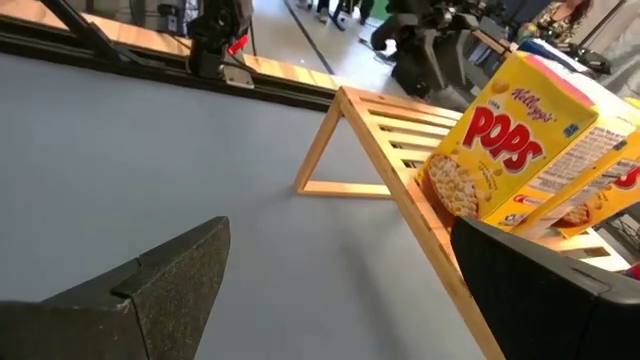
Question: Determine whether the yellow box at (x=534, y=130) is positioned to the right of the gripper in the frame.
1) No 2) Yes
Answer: 2) Yes

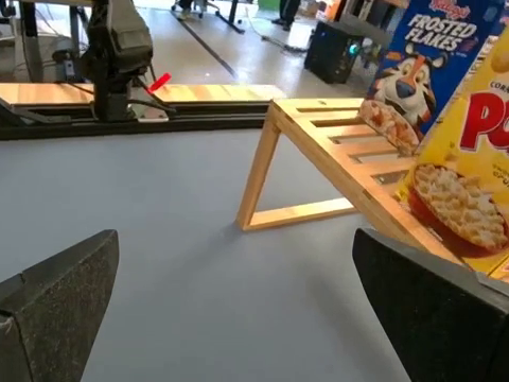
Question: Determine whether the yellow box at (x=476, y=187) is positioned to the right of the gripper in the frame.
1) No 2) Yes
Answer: 2) Yes

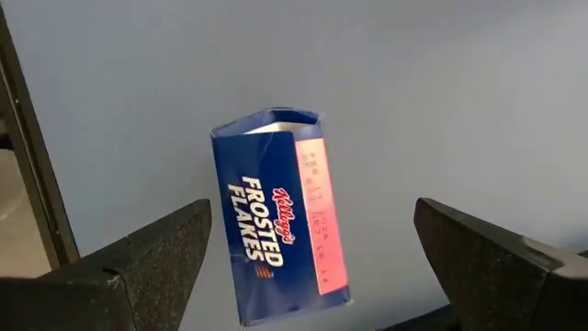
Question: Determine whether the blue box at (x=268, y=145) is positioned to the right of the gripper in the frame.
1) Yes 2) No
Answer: 2) No

